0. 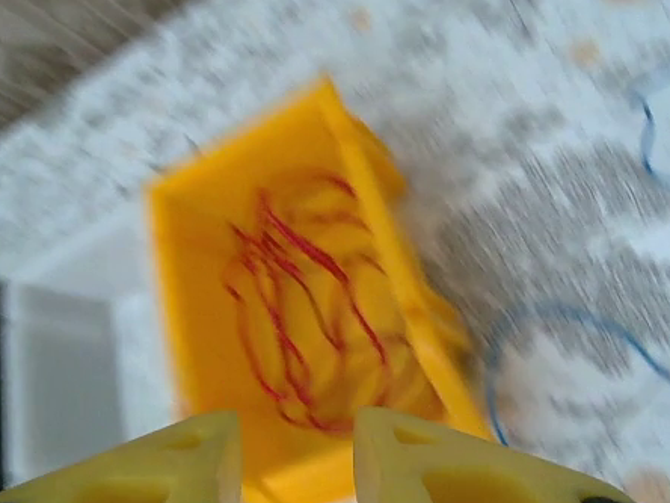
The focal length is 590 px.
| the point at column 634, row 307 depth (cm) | 27 |
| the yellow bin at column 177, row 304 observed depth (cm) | 28 |
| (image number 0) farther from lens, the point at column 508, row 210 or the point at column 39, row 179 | point at column 39, row 179 |
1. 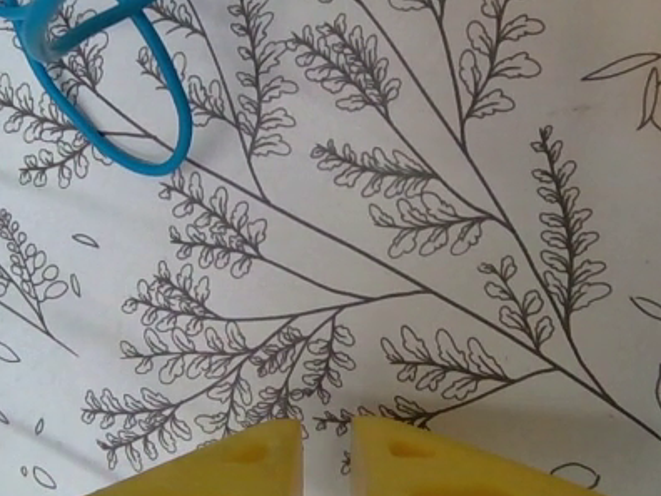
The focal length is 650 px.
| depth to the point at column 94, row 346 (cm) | 11 |
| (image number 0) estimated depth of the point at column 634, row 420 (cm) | 26 |
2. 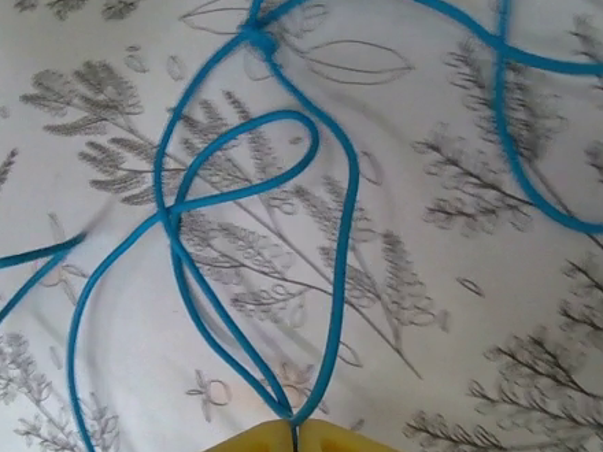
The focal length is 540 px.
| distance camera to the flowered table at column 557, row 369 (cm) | 10 |
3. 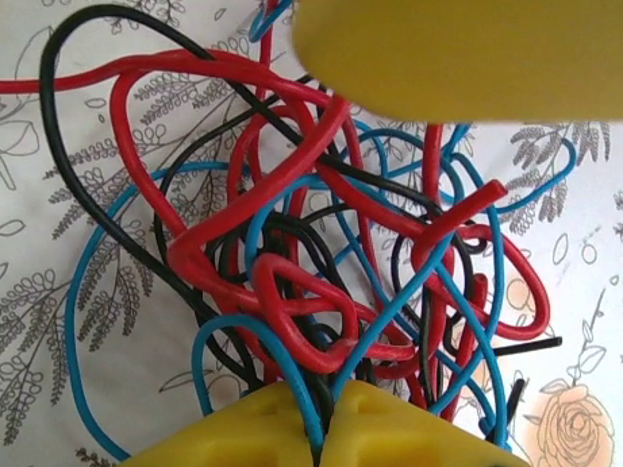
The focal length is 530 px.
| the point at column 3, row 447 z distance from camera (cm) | 10 |
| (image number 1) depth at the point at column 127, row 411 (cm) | 11 |
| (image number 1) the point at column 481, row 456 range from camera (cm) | 8 |
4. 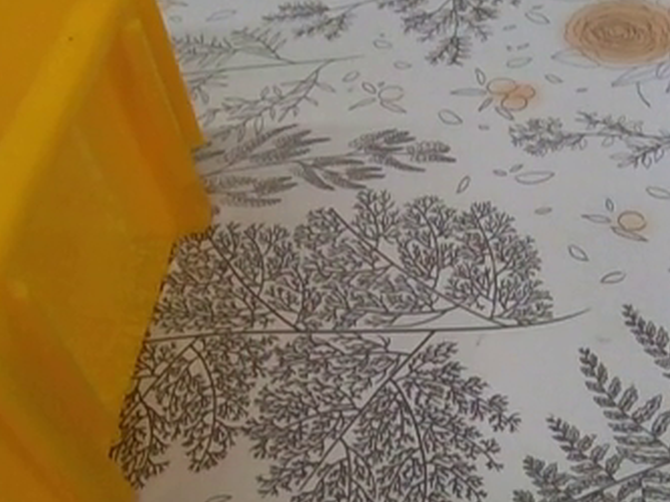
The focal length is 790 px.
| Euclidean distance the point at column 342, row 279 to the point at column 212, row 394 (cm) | 5 |
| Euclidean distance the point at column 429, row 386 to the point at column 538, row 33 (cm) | 15 |
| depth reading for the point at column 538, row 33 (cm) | 28 |
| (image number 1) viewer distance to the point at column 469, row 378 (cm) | 9 |
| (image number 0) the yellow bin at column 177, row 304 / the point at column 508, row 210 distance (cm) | 17 |
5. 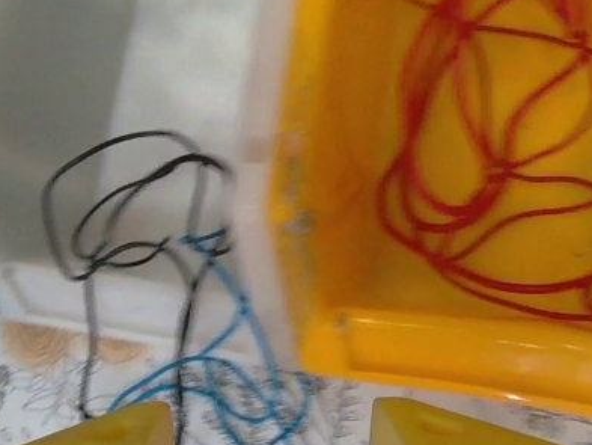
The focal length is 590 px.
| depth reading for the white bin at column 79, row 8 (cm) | 23 |
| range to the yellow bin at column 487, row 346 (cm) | 16 |
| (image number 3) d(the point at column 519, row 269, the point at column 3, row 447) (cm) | 13 |
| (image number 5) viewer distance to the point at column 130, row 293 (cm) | 19 |
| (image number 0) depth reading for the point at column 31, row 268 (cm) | 35 |
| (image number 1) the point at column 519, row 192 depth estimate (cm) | 9 |
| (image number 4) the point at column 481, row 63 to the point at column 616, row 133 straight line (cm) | 6 |
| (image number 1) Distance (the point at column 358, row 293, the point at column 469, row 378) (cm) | 2 |
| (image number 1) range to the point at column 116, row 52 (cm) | 10 |
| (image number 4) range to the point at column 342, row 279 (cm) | 21 |
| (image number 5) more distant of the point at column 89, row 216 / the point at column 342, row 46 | point at column 89, row 216 |
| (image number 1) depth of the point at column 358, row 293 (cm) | 10 |
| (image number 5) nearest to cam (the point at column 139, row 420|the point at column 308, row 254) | point at column 139, row 420 |
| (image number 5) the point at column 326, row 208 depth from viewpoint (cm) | 15 |
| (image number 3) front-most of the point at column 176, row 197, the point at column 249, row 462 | point at column 249, row 462 |
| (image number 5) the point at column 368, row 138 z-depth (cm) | 20 |
